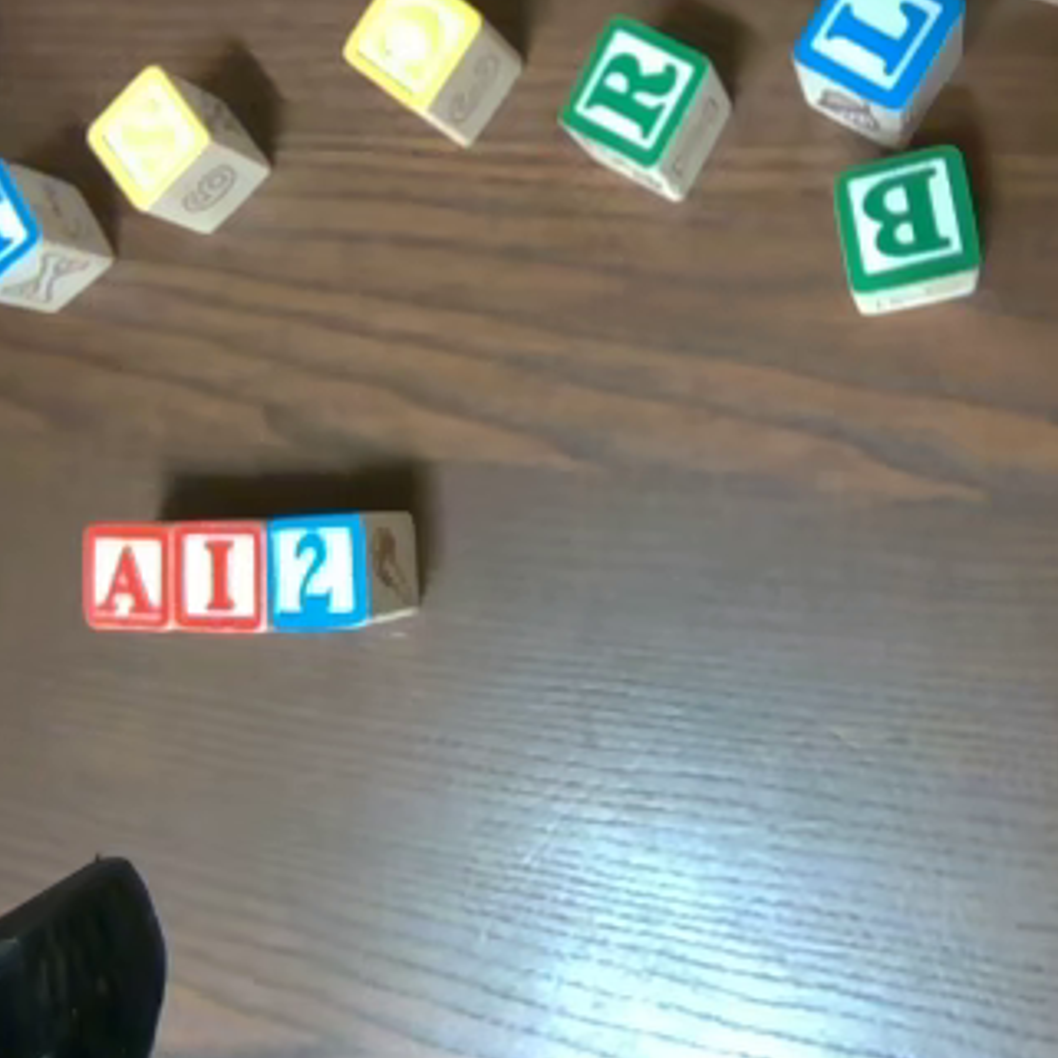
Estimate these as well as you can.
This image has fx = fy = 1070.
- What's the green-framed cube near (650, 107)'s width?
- 3.7 cm.
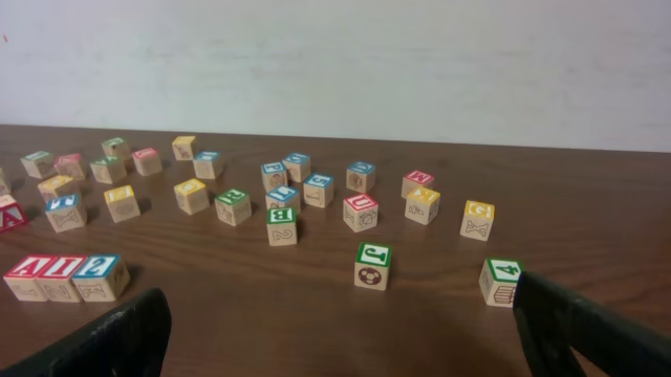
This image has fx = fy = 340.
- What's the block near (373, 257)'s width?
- 3.1 cm.
